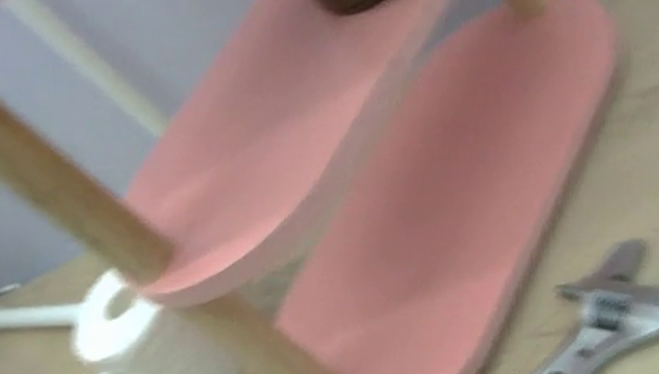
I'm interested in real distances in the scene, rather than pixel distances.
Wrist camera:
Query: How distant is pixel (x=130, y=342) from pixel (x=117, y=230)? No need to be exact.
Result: About 0.20 meters.
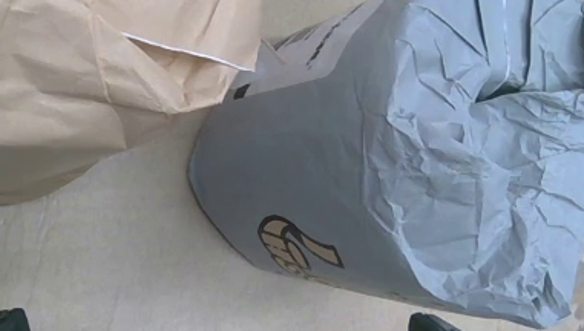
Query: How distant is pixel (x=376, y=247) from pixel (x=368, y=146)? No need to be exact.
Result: About 0.03 meters.
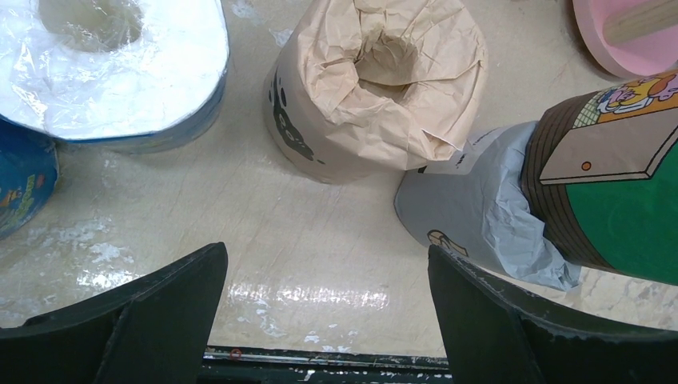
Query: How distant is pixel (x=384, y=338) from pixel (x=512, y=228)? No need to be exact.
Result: About 0.17 meters.
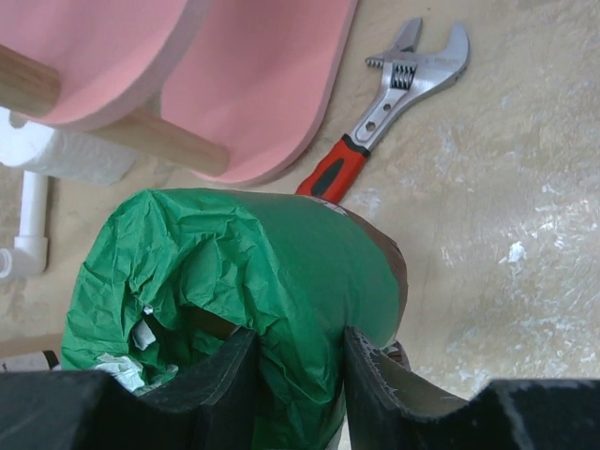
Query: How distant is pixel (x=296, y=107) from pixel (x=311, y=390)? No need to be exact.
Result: About 0.28 meters.
